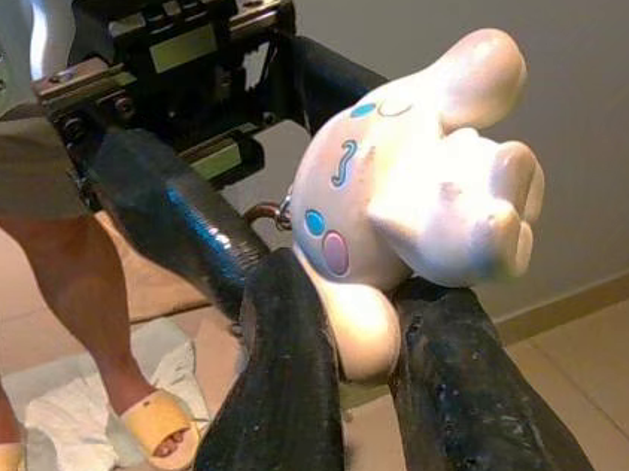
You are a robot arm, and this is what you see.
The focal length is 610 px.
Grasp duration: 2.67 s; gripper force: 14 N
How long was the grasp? The grasp lasted 2.67 s.
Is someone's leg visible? Yes, a person's bare leg is visible on the left.
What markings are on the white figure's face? It has blue oval eyes, a pink oval cheek and a curvy blue mouth.
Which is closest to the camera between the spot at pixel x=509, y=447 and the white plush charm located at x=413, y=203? spot at pixel x=509, y=447
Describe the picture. Black gripper fingers hold a shiny white character figure with a metal ring, while a person in yellow slides stands near other black robotic parts on a tiled floor.
